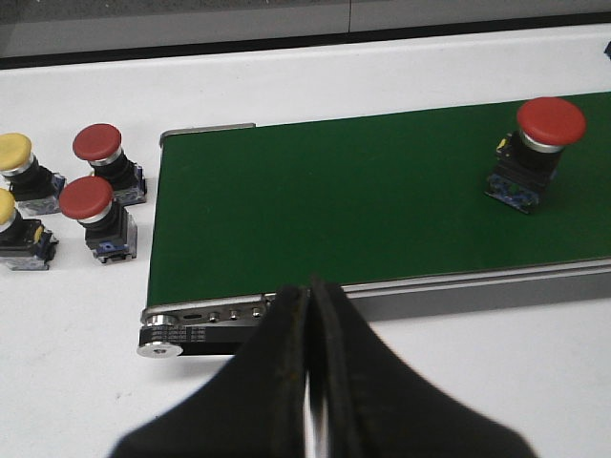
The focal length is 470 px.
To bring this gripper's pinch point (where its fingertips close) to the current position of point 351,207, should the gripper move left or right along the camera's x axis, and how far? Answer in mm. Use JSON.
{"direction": "right", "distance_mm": 33}

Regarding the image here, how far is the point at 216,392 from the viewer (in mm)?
65

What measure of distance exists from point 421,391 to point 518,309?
0.339 metres

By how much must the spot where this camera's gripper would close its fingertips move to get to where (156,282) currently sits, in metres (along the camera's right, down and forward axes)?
(-0.099, 0.016, 0.197)

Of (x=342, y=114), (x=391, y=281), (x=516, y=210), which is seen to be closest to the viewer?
(x=391, y=281)

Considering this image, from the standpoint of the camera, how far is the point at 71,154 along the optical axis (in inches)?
18.44

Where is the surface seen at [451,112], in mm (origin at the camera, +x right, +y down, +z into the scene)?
(119, -80, 389)

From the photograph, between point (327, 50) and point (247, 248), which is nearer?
point (247, 248)

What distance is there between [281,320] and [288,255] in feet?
0.761

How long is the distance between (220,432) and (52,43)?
58.7cm

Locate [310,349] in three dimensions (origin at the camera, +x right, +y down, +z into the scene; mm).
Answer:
(1, 31, 103)

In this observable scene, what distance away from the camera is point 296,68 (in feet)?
1.737

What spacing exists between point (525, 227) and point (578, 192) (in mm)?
52

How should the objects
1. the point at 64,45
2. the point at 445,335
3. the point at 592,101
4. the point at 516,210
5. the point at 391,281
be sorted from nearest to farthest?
the point at 391,281
the point at 516,210
the point at 445,335
the point at 592,101
the point at 64,45

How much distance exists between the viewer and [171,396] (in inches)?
13.43

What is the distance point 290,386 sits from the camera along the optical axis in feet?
0.221

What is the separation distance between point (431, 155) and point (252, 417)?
0.332 metres

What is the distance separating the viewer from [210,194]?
35.3 centimetres

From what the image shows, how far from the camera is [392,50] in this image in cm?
54.1

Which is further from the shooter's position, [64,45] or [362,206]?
[64,45]

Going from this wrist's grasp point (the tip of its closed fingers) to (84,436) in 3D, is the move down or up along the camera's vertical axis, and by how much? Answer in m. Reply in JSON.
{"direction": "down", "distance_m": 0.124}

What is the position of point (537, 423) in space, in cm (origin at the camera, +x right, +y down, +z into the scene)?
(15.7, 14.5, 32.2)

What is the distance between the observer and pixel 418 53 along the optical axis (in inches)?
21.10

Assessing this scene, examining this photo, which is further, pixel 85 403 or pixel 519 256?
pixel 85 403

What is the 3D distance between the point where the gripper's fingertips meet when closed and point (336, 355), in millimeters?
40

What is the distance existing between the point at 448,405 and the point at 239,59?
52.6 centimetres

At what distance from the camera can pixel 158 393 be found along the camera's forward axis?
34.2cm
